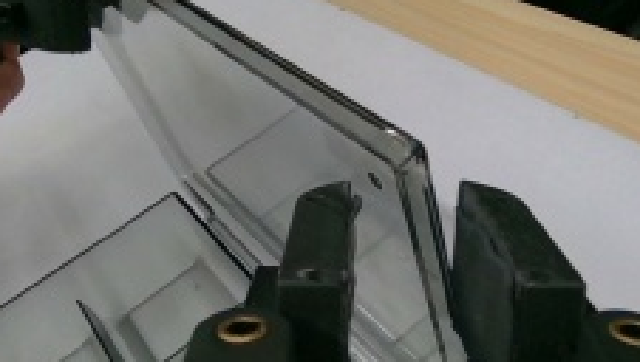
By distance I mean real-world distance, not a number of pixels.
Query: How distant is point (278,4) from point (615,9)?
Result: 105.1 centimetres
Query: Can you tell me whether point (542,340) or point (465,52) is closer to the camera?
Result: point (542,340)
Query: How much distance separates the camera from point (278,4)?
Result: 47.5 centimetres
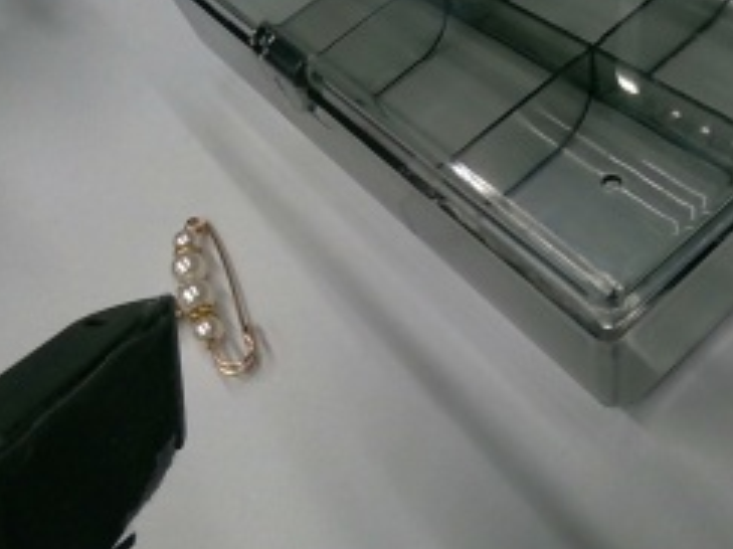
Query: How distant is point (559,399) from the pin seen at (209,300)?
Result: 9.4 centimetres
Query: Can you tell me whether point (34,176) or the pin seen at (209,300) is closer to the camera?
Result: the pin seen at (209,300)
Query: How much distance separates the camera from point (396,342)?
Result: 15.9 centimetres
